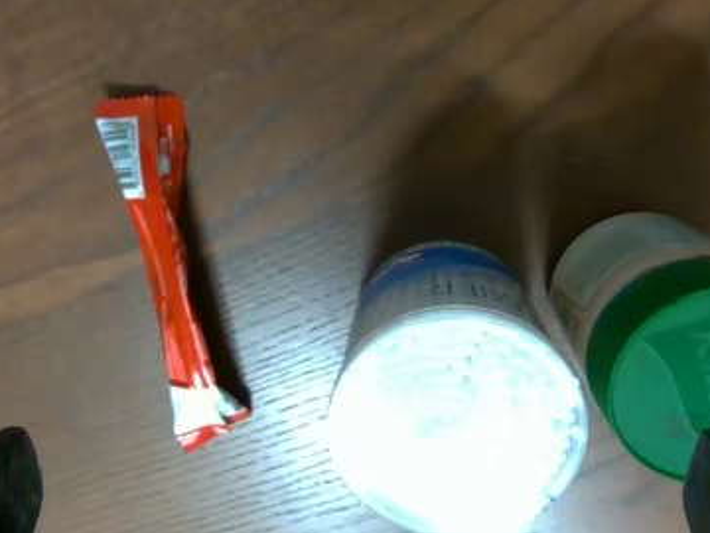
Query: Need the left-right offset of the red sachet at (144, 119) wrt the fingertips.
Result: 8.3 cm to the left
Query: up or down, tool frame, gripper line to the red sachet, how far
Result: 1.5 cm up
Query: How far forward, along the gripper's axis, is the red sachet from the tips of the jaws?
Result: 17.5 cm
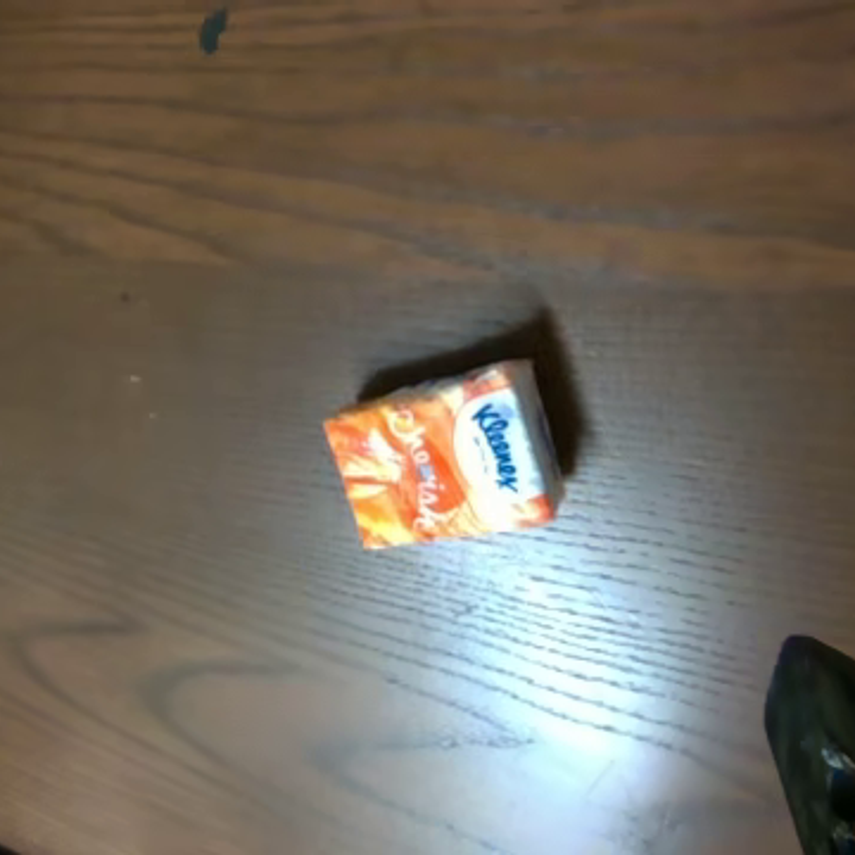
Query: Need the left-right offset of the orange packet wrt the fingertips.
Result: 2.1 cm to the right
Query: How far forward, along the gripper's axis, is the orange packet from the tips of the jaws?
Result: 15.6 cm
